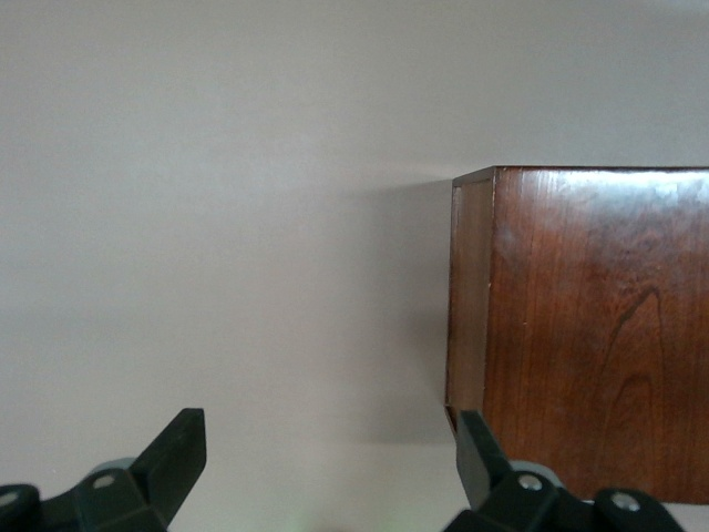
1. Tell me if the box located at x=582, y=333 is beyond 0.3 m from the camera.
yes
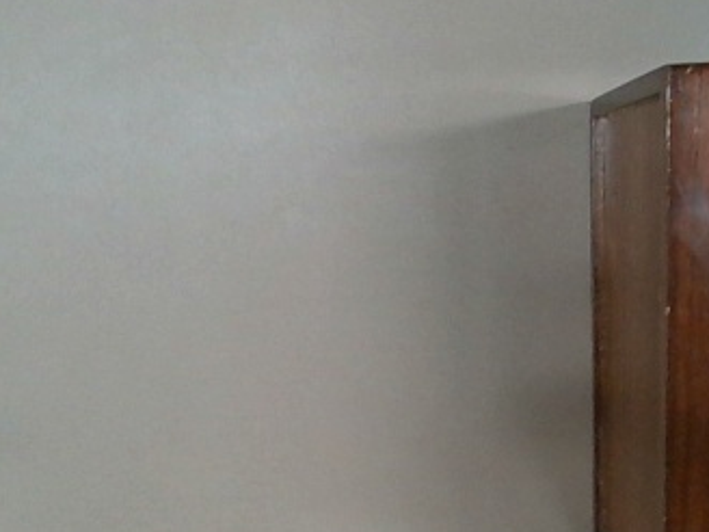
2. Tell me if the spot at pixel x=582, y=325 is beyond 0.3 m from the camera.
yes
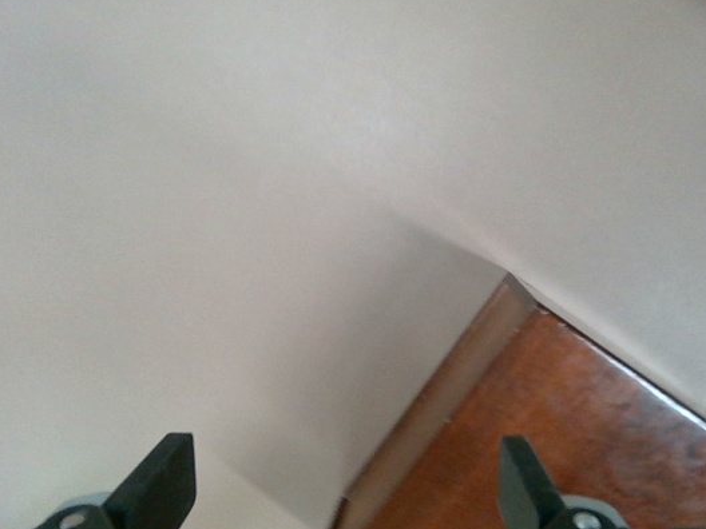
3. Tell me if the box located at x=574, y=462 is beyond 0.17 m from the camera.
yes
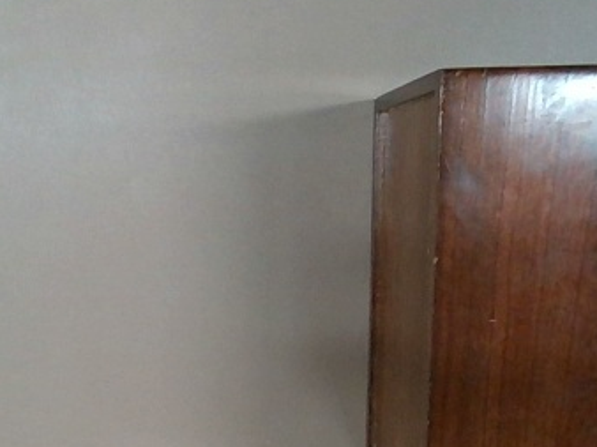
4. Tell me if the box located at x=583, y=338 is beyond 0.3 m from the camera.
yes
